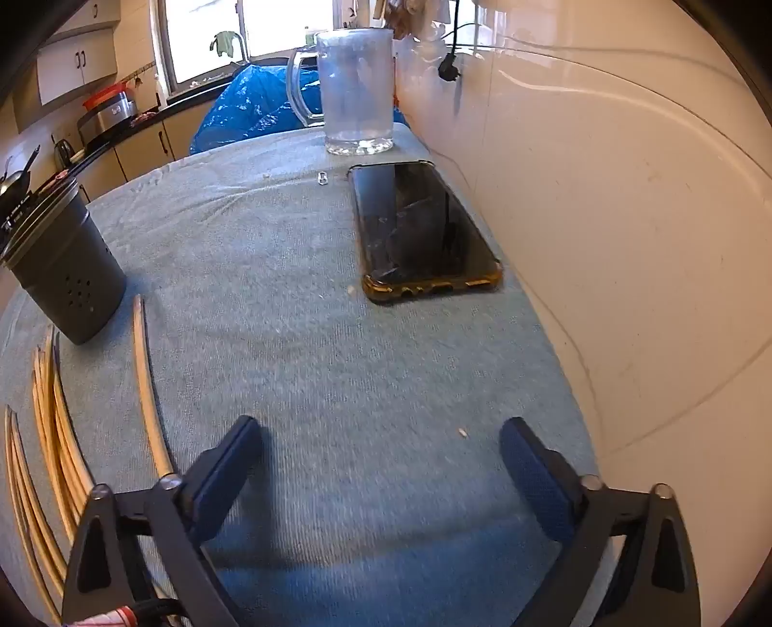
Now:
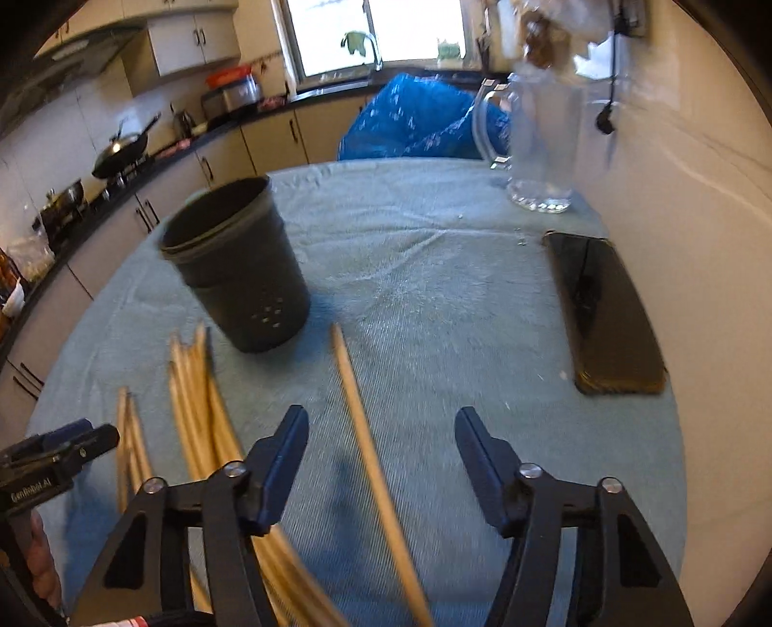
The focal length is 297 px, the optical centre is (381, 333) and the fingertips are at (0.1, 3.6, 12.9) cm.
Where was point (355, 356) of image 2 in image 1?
[150, 320]
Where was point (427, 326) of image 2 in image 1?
[211, 277]
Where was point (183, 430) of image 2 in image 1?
[40, 429]
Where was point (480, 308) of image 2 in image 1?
[264, 249]
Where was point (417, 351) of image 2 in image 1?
[198, 302]
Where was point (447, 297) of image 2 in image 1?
[235, 247]
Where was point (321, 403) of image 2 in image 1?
[122, 370]
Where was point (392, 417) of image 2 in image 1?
[171, 367]
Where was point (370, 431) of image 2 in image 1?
[152, 384]
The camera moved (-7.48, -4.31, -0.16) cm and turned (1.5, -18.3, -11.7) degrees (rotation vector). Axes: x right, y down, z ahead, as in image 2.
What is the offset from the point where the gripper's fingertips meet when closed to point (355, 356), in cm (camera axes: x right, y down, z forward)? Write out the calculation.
Match in image 1: (150, 320)
Lens distortion: too large to triangulate
Estimated depth ≈ 18.9 cm
Right of the camera = (x - centre x) × depth / focal length = (355 - 381) × 18.9 / 297 = -1.7 cm
Down from the camera = (y - centre y) × depth / focal length = (356 - 333) × 18.9 / 297 = 1.5 cm
Offset = (right, down, depth) - fingertips = (-1.7, 1.5, 18.9) - (0.1, 3.6, 12.9) = (-1.8, -2.1, 6.0) cm
Between the fingers? no
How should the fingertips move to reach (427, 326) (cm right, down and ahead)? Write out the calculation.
Match in image 1: (211, 277)
Lens distortion: too large to triangulate
Estimated depth ≈ 19.6 cm
Right of the camera = (x - centre x) × depth / focal length = (427 - 381) × 19.6 / 297 = 3.0 cm
Down from the camera = (y - centre y) × depth / focal length = (326 - 333) × 19.6 / 297 = -0.5 cm
Offset = (right, down, depth) - fingertips = (3.0, -0.5, 19.6) - (0.1, 3.6, 12.9) = (2.9, -4.1, 6.7) cm
Between the fingers? no
